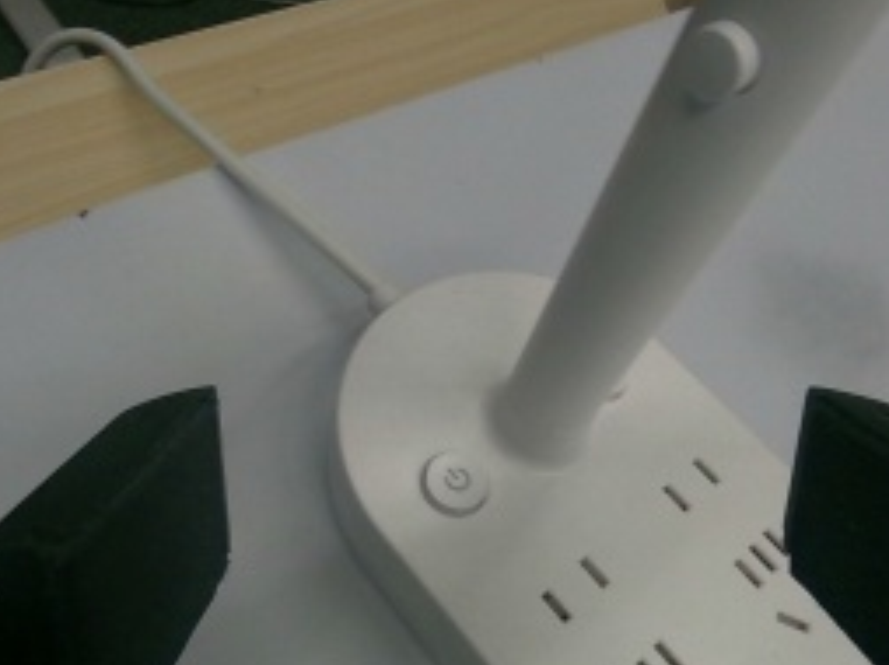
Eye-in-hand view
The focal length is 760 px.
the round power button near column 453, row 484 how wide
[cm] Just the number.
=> 1.5
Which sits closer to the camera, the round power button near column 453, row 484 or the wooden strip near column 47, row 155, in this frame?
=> round power button
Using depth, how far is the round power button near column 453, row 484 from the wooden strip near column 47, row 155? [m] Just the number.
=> 0.205
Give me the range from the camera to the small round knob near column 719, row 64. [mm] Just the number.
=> 97
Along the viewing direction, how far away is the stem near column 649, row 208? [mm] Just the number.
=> 120
